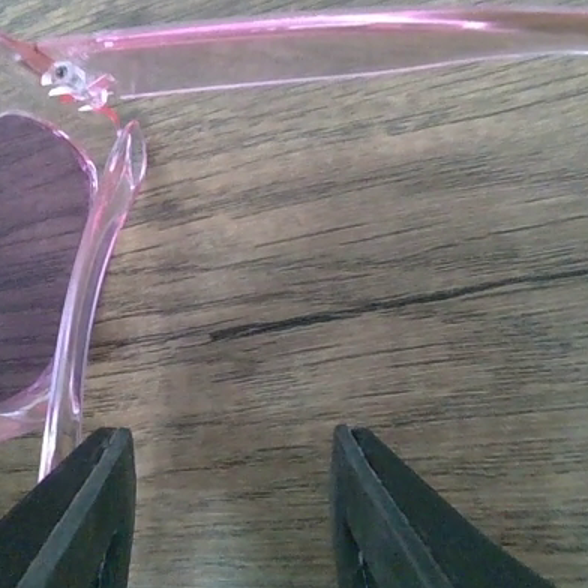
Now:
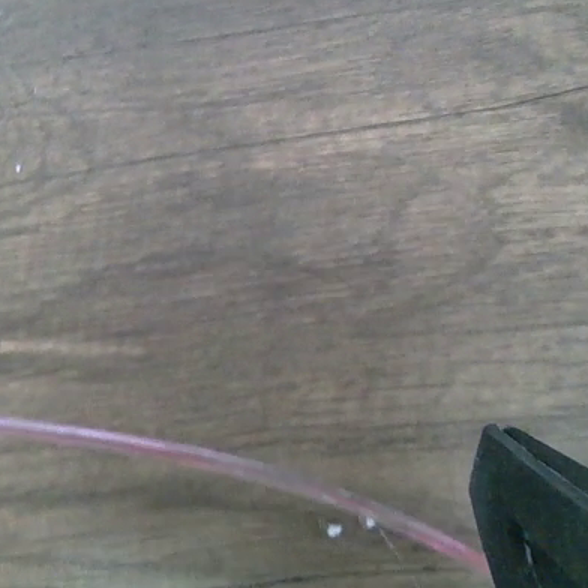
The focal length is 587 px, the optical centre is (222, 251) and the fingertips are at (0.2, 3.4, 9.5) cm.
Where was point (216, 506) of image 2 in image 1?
[503, 183]
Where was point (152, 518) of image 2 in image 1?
[412, 204]
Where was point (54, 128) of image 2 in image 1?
out of view
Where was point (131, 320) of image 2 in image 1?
out of view
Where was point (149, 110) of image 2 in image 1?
out of view
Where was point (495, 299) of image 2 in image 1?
out of view
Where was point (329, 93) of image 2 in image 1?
out of view
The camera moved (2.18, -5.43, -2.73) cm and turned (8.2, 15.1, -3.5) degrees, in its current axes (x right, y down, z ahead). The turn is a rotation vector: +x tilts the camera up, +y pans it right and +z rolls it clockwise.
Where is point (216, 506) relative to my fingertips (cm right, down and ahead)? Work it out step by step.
Same point in image 1: (503, 183)
Lens distortion: small
Corrected for the turn = (503, 183) rotated by (-8.2, -15.1, 3.5) degrees = (330, 281)
Shift in y = 281 - 506 = -225 px
Pixels from centre = 281 - 251 = 30 px
Depth = (focal length · move down - pixels from centre · move ahead) / shift = (587 · (-5.43) - 30 · (-2.73)) / (-225) = (-3187.41 - (-81.9)) / (-225) = -3105.51 / (-225) = 13.8 cm
Right of the camera = (x - centre x) · depth / focal length = (216 - 222) · 13.8 / 587 = -0.1 cm
Down from the camera = (y - centre y) · depth / focal length = (506 - 251) · 13.8 / 587 = 6.0 cm
Offset = (right, down, depth) - fingertips = (-0.1, 6.0, 13.8) - (0.2, 3.4, 9.5) = (-0.3, 2.6, 4.3) cm
Would the fingertips close on that exact spot? no
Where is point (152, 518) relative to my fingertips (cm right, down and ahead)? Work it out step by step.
Same point in image 1: (412, 204)
Lens distortion: small
Corrected for the turn = (412, 204) rotated by (-8.2, -15.1, 3.5) degrees = (251, 295)
Shift in y = 295 - 518 = -223 px
Pixels from centre = 295 - 251 = 44 px
Depth = (focal length · move down - pixels from centre · move ahead) / shift = (587 · (-5.43) - 44 · (-2.73)) / (-223) = (-3187.41 - (-120.12)) / (-223) = -3067.29 / (-223) = 13.8 cm
Right of the camera = (x - centre x) · depth / focal length = (152 - 222) · 13.8 / 587 = -1.6 cm
Down from the camera = (y - centre y) · depth / focal length = (518 - 251) · 13.8 / 587 = 6.3 cm
Offset = (right, down, depth) - fingertips = (-1.6, 6.3, 13.8) - (0.2, 3.4, 9.5) = (-1.8, 2.9, 4.3) cm
Would the fingertips close on that exact spot? no
